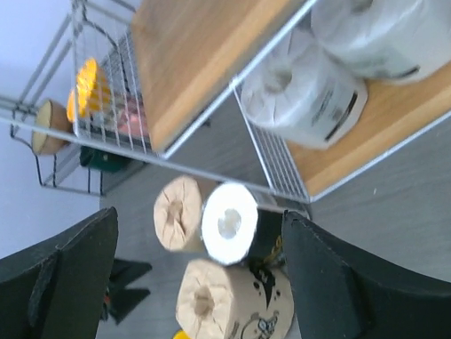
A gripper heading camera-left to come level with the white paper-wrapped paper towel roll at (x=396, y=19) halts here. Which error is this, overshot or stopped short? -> overshot
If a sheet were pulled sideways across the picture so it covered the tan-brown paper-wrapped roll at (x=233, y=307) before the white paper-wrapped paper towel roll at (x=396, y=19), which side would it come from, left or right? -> left
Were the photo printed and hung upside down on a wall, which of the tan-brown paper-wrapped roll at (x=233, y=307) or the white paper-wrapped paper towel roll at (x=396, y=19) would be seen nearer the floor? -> the white paper-wrapped paper towel roll
